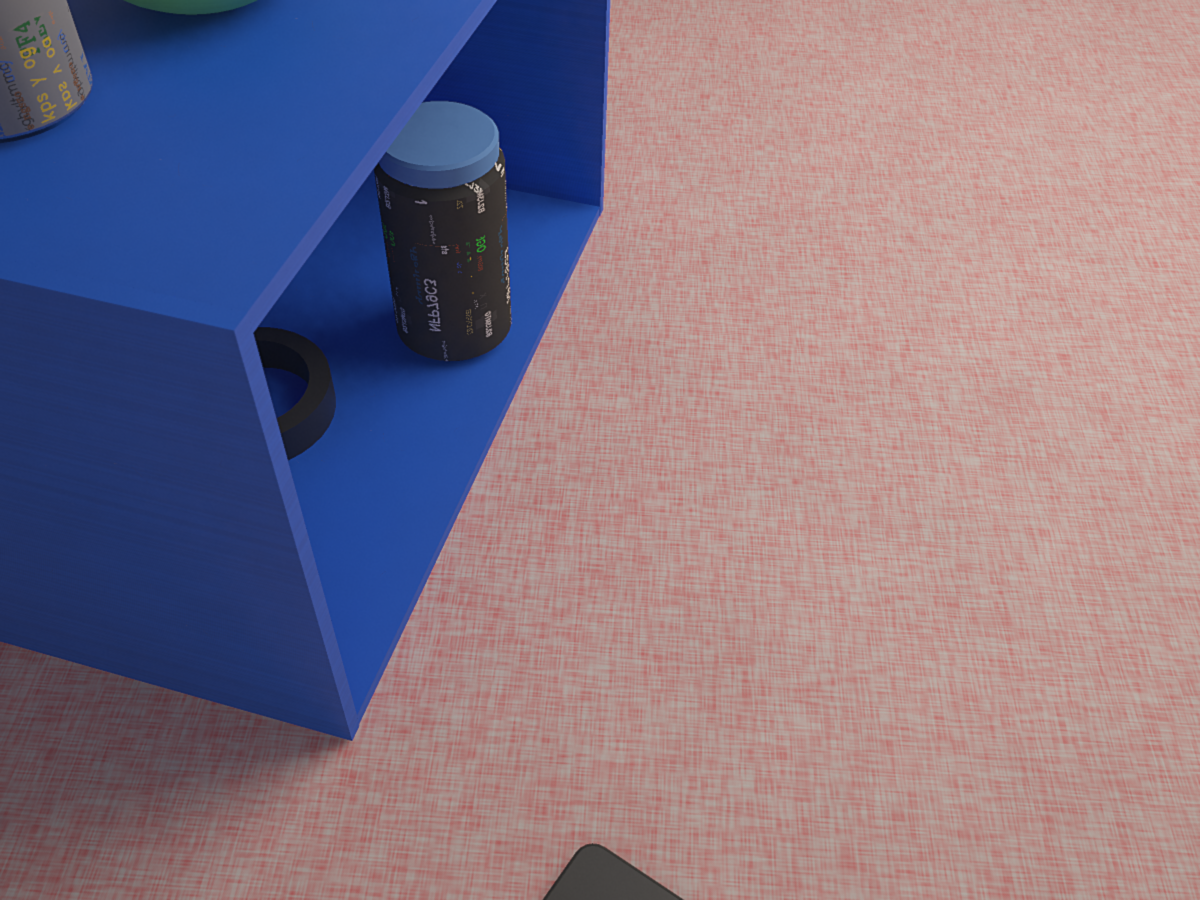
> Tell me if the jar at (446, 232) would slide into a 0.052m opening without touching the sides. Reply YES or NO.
NO
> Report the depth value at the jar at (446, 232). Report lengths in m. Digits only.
0.652
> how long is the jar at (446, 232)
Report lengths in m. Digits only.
0.159
